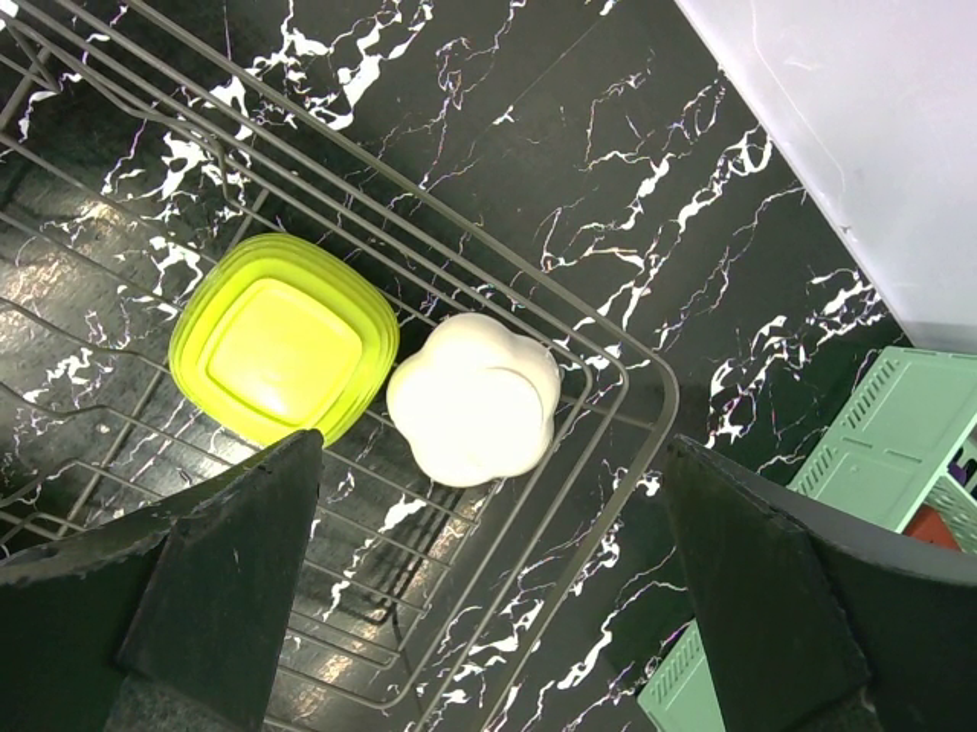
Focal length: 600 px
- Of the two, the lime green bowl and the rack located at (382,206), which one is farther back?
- the rack
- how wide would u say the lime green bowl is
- 3.8 in
